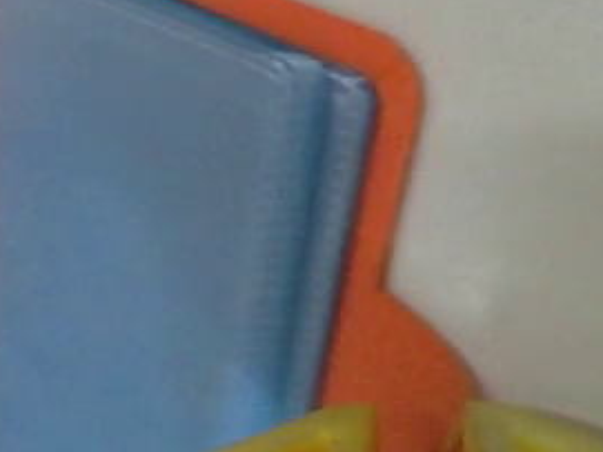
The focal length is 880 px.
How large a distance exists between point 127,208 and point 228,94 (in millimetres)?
25

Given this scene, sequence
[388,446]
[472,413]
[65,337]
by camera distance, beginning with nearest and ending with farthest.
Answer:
[472,413], [388,446], [65,337]

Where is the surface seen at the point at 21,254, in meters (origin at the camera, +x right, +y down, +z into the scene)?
(-0.040, 0.004, 0.134)

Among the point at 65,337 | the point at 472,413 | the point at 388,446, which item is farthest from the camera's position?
the point at 65,337

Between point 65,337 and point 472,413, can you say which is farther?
point 65,337

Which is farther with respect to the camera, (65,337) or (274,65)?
(65,337)

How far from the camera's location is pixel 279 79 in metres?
0.095

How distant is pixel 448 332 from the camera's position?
3.99 inches

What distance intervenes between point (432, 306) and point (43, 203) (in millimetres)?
59

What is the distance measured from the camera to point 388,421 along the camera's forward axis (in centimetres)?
10.7

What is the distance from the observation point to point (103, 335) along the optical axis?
128 mm

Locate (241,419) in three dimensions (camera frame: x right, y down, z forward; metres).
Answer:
(-0.007, 0.024, 0.115)

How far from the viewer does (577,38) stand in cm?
8.1

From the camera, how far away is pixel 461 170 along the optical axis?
0.308 ft

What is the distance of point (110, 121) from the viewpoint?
0.375ft

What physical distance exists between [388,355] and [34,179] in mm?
57

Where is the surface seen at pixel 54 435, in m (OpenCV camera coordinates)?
(-0.037, 0.031, 0.142)

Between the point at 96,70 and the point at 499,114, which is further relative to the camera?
the point at 96,70

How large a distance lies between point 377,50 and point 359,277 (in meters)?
0.027

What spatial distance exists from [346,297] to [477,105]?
0.098 feet

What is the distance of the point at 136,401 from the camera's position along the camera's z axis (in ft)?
0.417

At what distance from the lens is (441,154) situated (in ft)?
0.311

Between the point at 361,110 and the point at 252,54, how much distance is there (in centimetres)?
1.4
